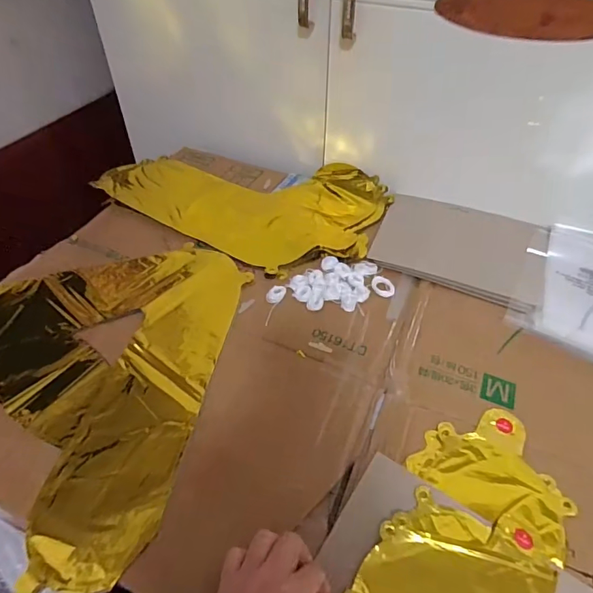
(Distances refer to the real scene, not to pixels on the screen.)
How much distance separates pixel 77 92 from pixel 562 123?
1.030 metres

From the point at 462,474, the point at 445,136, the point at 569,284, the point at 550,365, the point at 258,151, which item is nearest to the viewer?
the point at 462,474

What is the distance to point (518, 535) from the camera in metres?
0.390

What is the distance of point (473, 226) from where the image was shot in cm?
68.6

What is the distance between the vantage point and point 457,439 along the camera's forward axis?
444mm

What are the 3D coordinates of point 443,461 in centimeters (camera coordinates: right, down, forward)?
(13.4, 14.9, 43.1)

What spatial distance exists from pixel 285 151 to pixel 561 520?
624mm

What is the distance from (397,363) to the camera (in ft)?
1.654

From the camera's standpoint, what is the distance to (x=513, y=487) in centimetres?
41.3

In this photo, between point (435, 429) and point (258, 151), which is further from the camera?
point (258, 151)

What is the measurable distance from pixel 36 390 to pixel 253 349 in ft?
0.725

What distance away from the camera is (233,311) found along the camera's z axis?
1.795 ft

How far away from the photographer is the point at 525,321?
0.536 meters

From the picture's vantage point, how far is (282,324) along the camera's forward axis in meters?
0.535

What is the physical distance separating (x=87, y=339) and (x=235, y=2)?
1.711 feet

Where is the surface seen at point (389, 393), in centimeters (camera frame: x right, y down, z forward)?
(9.6, 9.8, 48.1)

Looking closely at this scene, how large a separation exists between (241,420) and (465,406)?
22.4 cm

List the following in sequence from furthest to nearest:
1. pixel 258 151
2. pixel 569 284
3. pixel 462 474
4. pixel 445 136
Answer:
pixel 258 151
pixel 445 136
pixel 569 284
pixel 462 474

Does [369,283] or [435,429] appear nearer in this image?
[435,429]

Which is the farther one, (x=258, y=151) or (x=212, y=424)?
(x=258, y=151)

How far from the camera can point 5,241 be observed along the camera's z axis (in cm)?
94.1

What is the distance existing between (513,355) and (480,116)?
33.9 cm

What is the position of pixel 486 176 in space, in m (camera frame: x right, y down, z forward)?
(0.280, -0.178, 0.664)
